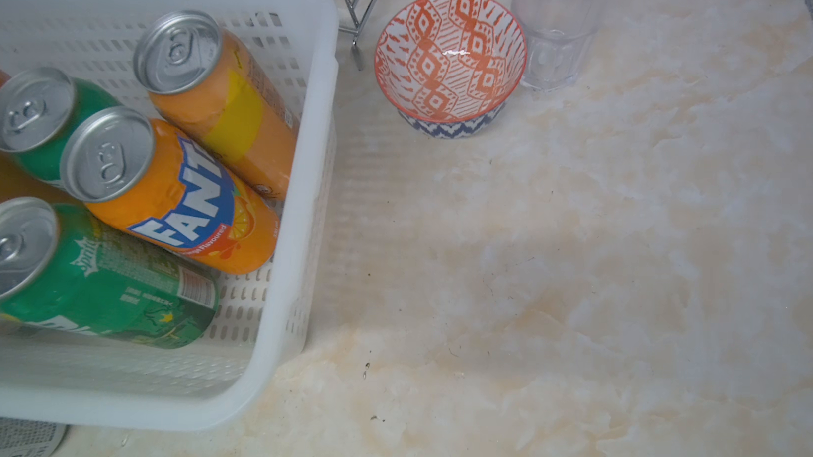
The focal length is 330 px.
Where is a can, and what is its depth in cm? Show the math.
Location: (211, 90)
Endpoints: (196, 139), (257, 62)
Size in the image = sqrt((257 - 196)^2 + (139 - 62)^2) = 98 px
Physical size: about 5.9 cm
Depth = focal length * physical size / size in the image = 330 * 5.9 / 98 = 19.9 cm
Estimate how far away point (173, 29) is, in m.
0.192
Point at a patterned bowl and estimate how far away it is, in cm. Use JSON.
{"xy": [449, 50], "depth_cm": 29.5}
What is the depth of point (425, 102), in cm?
29.9
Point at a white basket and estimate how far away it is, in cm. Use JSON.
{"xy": [48, 376], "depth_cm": 18.2}
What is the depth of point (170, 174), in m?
0.180
